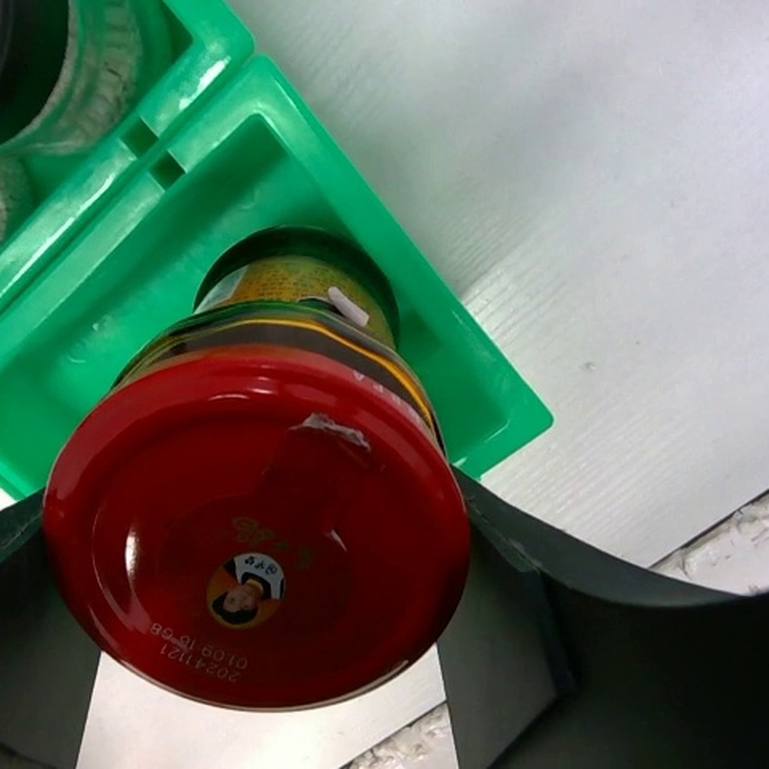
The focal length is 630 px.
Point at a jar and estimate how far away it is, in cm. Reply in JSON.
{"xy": [255, 513], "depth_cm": 9.2}
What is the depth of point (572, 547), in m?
0.089
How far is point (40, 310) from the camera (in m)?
0.164
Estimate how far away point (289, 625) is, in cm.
9.8
